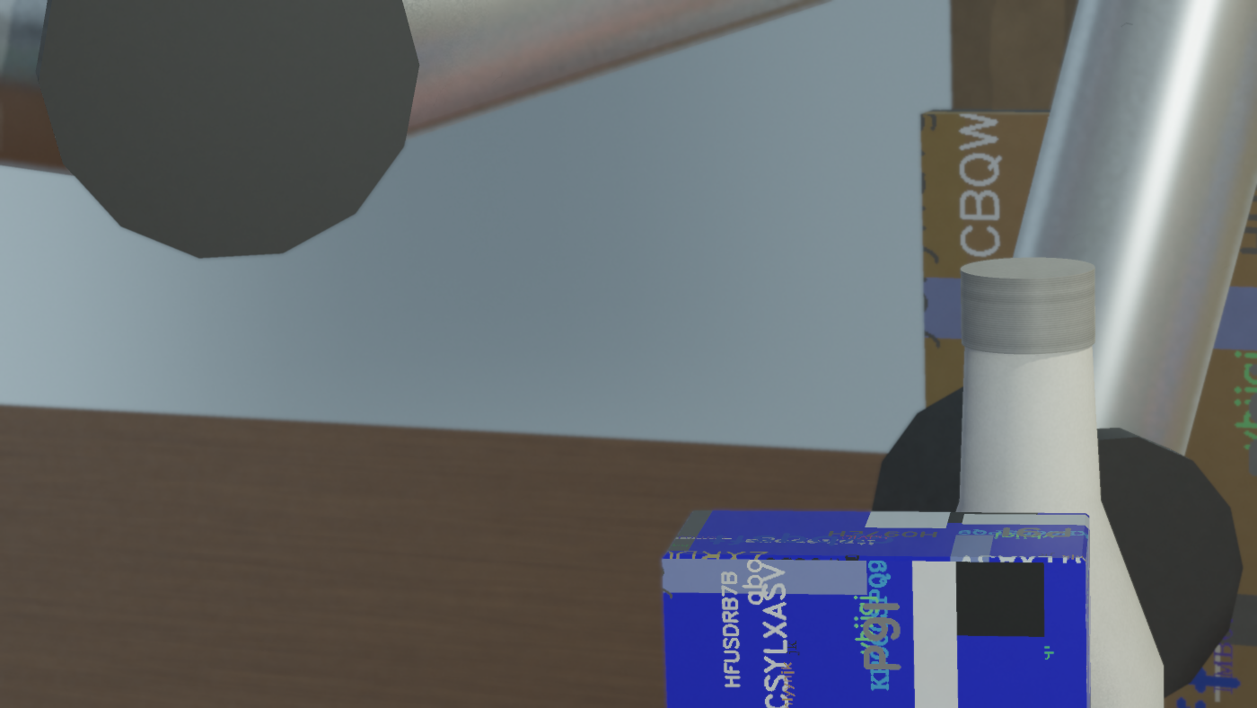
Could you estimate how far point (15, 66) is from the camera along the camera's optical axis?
2.124ft

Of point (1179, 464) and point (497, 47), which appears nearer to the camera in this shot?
point (497, 47)

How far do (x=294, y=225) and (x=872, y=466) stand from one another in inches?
191.23

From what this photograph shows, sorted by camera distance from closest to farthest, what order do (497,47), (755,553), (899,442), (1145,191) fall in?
(755,553) → (497,47) → (1145,191) → (899,442)

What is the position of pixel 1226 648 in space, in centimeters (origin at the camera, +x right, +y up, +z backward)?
(25.8, -12.7, -124.4)

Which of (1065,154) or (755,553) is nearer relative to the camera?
(755,553)

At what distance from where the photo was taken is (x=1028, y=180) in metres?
1.241

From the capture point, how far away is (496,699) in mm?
4099

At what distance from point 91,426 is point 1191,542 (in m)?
5.441

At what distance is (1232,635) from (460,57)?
671mm

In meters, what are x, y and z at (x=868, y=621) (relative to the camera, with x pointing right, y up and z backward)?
(0.049, -0.055, -0.590)

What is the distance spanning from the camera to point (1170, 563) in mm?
814

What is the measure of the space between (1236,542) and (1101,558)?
0.602 feet

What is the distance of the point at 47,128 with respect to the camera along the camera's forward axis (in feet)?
2.148

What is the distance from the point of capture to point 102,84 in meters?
0.624

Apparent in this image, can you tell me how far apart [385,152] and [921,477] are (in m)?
0.268

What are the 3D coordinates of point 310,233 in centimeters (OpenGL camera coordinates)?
(-7.1, 2.7, -63.9)

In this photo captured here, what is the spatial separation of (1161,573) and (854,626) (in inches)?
9.68

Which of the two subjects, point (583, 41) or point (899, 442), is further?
point (899, 442)

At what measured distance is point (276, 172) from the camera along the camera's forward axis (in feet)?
2.084

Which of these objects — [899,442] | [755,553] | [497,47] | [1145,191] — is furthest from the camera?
[899,442]

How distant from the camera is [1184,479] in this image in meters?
0.810

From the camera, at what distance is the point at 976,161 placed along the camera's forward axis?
1248 mm
